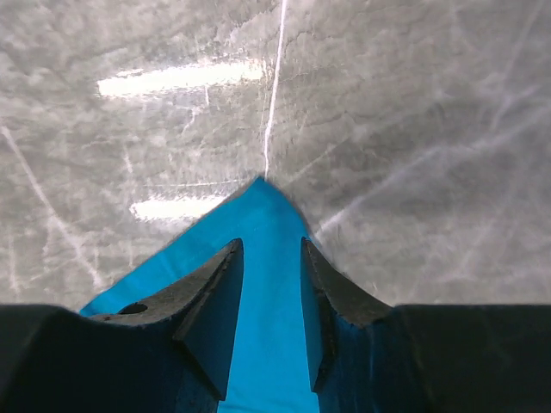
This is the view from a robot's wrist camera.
### Is the spot at pixel x=100, y=253 nearer to the camera than the spot at pixel x=391, y=225, or the other way round? Answer in a sentence.
Of the spot at pixel x=391, y=225 and the spot at pixel x=100, y=253, the lower depth value goes to the spot at pixel x=391, y=225.

### Is the spot at pixel x=276, y=251 nearer to the camera than the spot at pixel x=403, y=52, or the other way round? Answer in a sentence.
Of the spot at pixel x=403, y=52 and the spot at pixel x=276, y=251, the lower depth value goes to the spot at pixel x=403, y=52.

### Is the spot at pixel x=225, y=196 nearer to the camera than the spot at pixel x=266, y=368, or the other way round? Answer in a sentence.
Of the spot at pixel x=266, y=368 and the spot at pixel x=225, y=196, the lower depth value goes to the spot at pixel x=225, y=196.

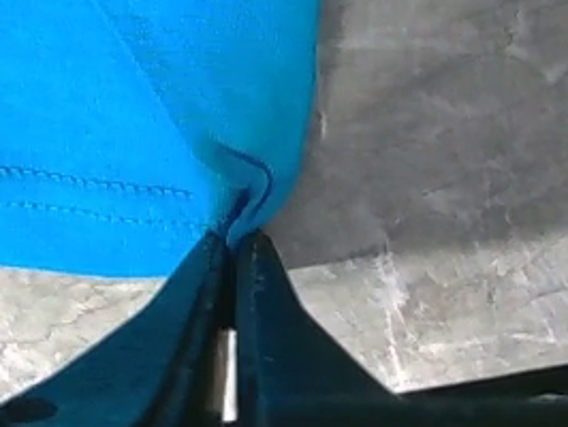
### Is the spot at pixel x=543, y=359 nearer to the camera than the spot at pixel x=338, y=65, or the other way round? Answer in a sentence.
Of the spot at pixel x=338, y=65 and the spot at pixel x=543, y=359, the lower depth value goes to the spot at pixel x=338, y=65.

### Is the spot at pixel x=428, y=321 nearer to the camera than the spot at pixel x=481, y=184, or the other way round? Answer in a sentence.
Of the spot at pixel x=481, y=184 and the spot at pixel x=428, y=321, the lower depth value goes to the spot at pixel x=481, y=184.

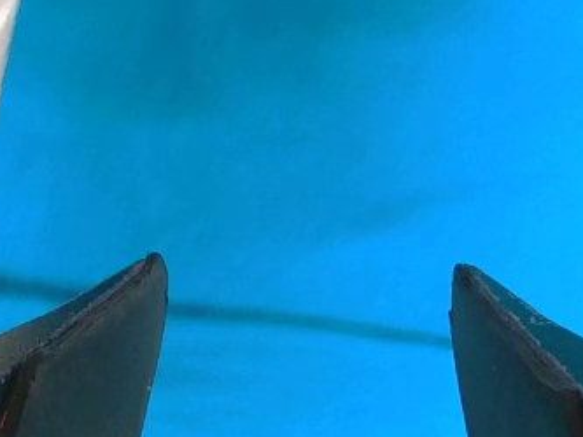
### Is the spot at pixel x=217, y=411 nearer to the camera than the spot at pixel x=37, y=280, or the other way round? Answer in a sentence.
Of the spot at pixel x=37, y=280 and the spot at pixel x=217, y=411, the lower depth value goes to the spot at pixel x=37, y=280.

### Is the spot at pixel x=417, y=312 nearer to the camera than the spot at pixel x=452, y=432, or the other way round? Answer in a sentence.
Of the spot at pixel x=452, y=432 and the spot at pixel x=417, y=312, the lower depth value goes to the spot at pixel x=417, y=312.

